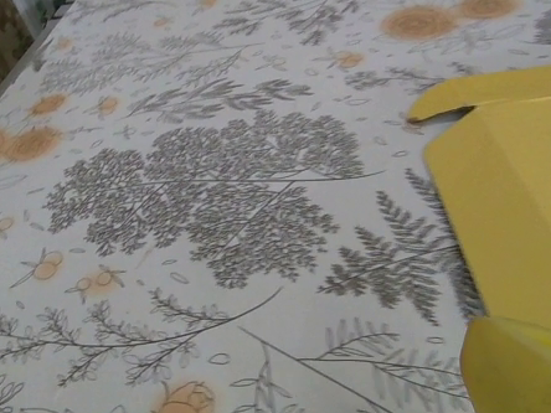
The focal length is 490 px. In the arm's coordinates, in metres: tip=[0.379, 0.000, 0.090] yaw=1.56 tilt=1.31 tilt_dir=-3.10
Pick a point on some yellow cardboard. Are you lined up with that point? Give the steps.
Yellow cardboard: at (516, 169)
Where the gripper would land if lowered straight down: below the image
Gap right in the image: about 0.104 m
Gap up in the image: about 0.088 m
Image right, in the arm's axes = (cos(yaw), sin(yaw)) = (cos(1.56), sin(1.56)) = (0.011, 1.000)
Image up, in the arm's axes = (-sin(yaw), cos(yaw)) = (-1.000, 0.011)
Move = gap right * image right + gap up * image up = 0.104 * (0.011, 1.000) + 0.088 * (-1.000, 0.011) = (-0.087, 0.105) m
New position = tip + move = (0.379, 0.000) + (-0.087, 0.105) = (0.292, 0.105) m
Length of the move = sqrt((-0.087)^2 + 0.105^2) = 0.136 m
Lined up (within 0.02 m)? 0.136 >= 0.02, so no
